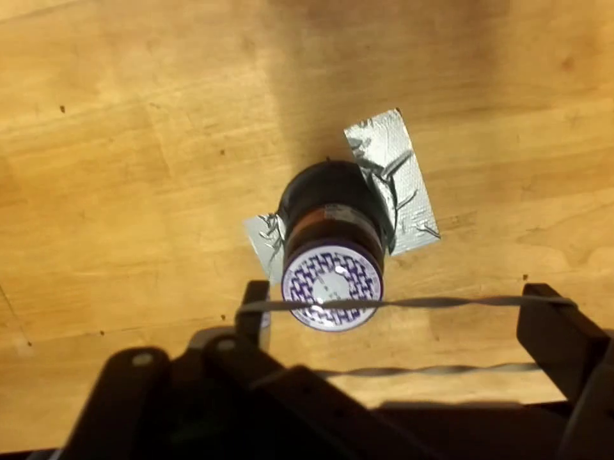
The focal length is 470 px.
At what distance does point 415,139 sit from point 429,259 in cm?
11.5

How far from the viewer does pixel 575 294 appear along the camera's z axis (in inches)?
17.23

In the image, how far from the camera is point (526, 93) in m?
0.374

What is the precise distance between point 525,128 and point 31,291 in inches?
19.81

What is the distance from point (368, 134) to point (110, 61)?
0.224 metres

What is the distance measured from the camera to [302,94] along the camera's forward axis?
0.390 meters

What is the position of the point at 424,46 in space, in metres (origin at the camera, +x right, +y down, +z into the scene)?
(0.091, -0.144, 0.367)

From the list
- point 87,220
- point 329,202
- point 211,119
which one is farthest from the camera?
point 87,220

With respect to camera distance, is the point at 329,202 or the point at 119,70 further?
the point at 119,70

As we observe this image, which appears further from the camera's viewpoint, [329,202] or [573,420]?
[329,202]

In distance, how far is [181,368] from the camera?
0.112 meters

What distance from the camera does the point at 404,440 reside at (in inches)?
2.96

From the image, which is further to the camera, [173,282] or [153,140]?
[173,282]

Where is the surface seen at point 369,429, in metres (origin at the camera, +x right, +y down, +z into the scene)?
(0.011, 0.034, 0.080)

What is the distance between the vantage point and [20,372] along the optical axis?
1.774 feet

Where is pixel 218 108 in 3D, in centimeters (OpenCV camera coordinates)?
(-7.6, -10.4, 40.0)

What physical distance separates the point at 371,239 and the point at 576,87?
21.6 cm

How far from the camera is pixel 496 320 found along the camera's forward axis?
456 mm

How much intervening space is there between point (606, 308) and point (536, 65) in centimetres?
23.9

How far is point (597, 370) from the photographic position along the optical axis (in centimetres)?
9.8

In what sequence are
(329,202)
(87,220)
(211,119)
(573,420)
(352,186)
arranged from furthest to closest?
(87,220)
(211,119)
(352,186)
(329,202)
(573,420)

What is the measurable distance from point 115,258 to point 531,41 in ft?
1.366

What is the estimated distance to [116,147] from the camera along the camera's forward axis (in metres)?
0.423
